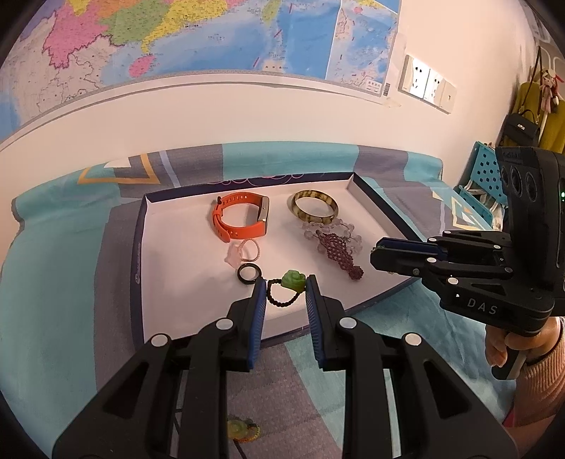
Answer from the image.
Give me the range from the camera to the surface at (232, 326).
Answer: Looks like 7.8 centimeters.
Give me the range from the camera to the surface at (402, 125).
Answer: Looks like 40.1 centimeters.
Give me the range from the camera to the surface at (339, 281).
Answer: Looks like 20.4 centimeters.
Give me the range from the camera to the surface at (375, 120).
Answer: Looks like 37.1 centimeters.
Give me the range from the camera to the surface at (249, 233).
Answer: Looks like 21.7 centimeters.
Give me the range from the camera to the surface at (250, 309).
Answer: Looks like 9.1 centimeters.
